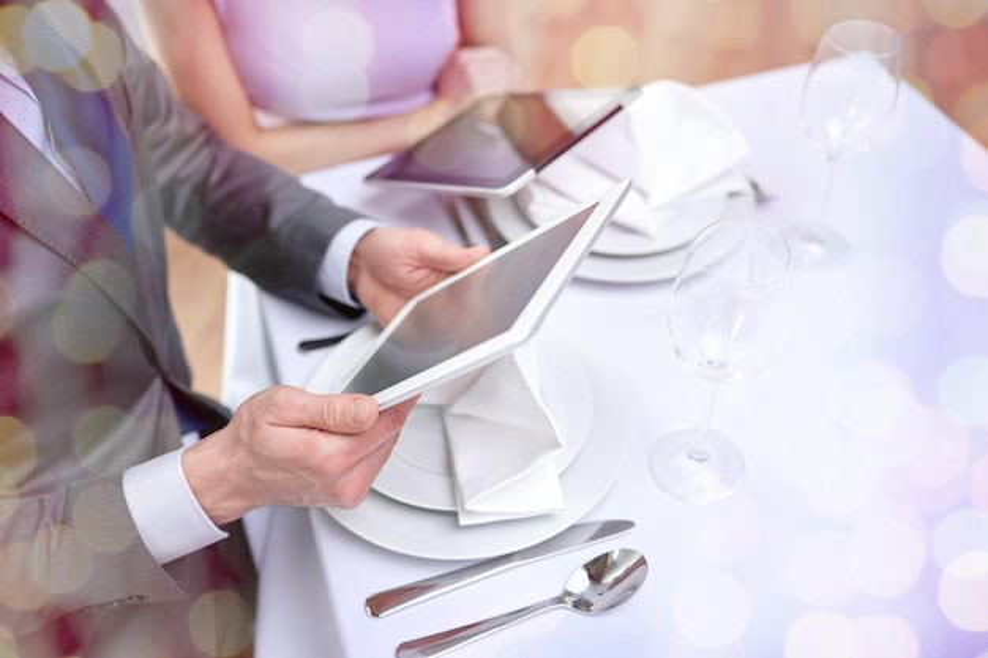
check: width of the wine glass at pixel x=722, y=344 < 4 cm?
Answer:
no
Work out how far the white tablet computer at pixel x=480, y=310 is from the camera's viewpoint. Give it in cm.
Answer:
100.3
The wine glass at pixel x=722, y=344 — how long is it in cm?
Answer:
21.3
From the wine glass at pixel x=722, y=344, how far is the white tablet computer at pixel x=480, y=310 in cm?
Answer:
18.6
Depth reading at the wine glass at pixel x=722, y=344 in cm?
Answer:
104.1
